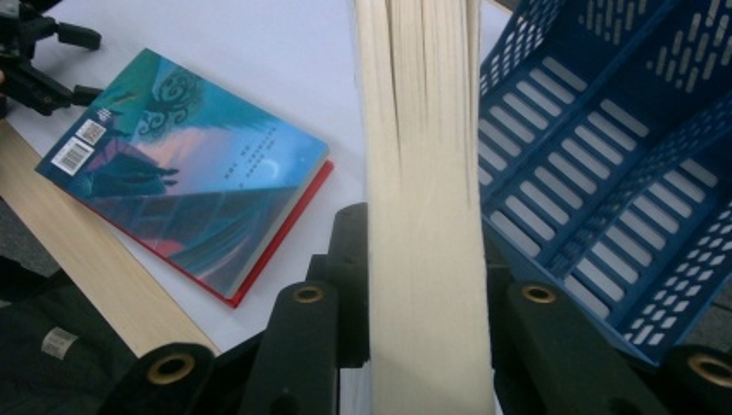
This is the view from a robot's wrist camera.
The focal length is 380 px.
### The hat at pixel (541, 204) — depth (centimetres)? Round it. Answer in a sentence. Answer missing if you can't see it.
missing

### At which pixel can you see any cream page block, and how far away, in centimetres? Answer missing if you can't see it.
(423, 208), 7cm

